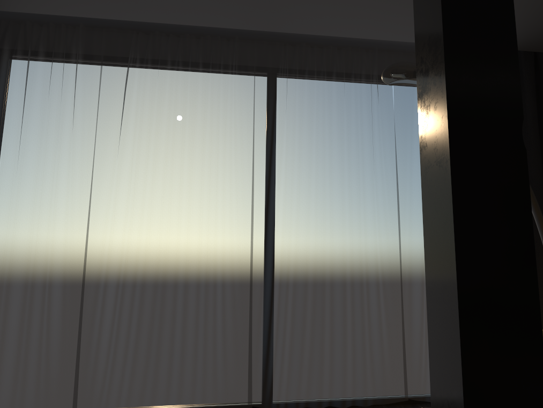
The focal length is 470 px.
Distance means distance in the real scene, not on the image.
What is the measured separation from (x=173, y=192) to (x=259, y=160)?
0.64m

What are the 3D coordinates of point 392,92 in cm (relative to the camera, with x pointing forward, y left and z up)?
(367, -96, 89)

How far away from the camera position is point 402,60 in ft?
12.2

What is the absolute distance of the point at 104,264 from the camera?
330cm

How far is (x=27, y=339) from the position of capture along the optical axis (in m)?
3.18

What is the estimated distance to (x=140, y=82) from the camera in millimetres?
3571

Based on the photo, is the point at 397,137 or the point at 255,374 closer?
the point at 255,374

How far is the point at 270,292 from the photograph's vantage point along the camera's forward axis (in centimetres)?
329

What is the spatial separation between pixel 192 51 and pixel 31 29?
1128mm

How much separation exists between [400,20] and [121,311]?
262 centimetres

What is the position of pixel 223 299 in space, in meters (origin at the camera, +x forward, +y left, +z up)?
(3.27, 0.32, -0.65)

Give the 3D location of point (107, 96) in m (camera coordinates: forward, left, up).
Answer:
(3.50, 1.16, 0.77)

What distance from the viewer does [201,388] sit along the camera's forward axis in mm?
3190

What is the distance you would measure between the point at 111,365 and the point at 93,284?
544mm

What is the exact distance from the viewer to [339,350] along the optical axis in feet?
10.8

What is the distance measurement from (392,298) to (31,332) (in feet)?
7.91

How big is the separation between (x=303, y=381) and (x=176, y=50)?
101 inches

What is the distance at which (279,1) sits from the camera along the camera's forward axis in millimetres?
2816

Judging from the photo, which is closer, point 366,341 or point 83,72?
point 366,341

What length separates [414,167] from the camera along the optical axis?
11.7 ft
